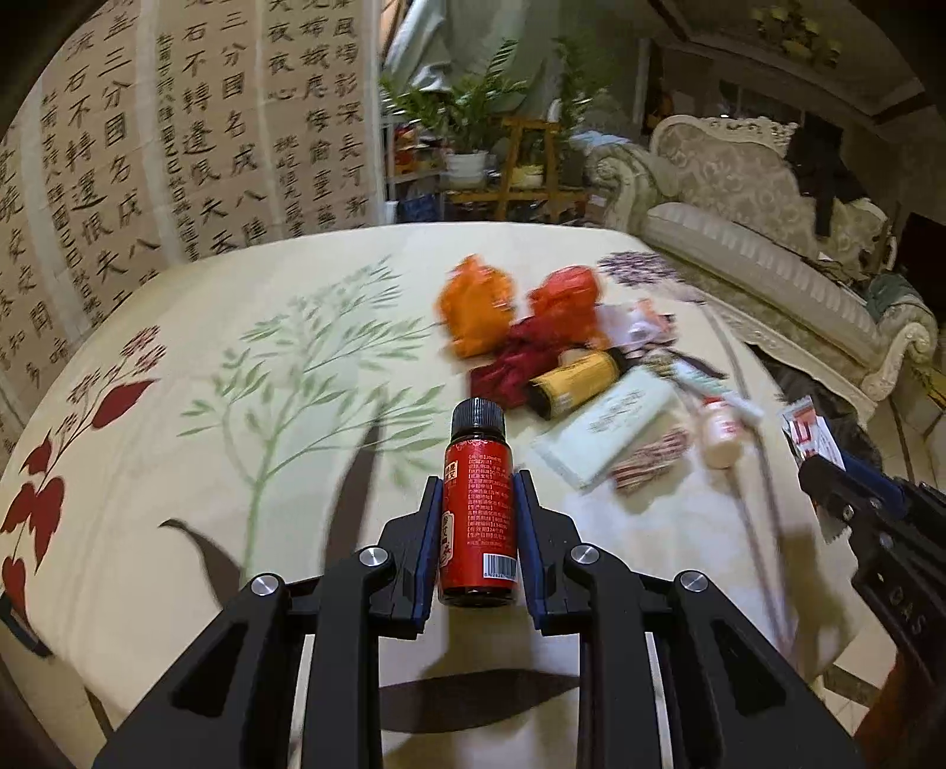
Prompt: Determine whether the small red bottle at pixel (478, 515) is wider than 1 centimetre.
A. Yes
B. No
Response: A

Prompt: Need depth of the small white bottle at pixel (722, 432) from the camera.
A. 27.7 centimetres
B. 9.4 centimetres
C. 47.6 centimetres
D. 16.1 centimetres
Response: D

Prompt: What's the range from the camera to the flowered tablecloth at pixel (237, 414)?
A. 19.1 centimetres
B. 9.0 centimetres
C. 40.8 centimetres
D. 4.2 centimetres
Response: A

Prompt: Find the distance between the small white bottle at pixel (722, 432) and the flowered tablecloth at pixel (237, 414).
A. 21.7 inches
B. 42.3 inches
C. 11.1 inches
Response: C

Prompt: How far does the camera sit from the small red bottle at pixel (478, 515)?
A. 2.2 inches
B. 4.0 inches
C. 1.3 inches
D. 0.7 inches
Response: B

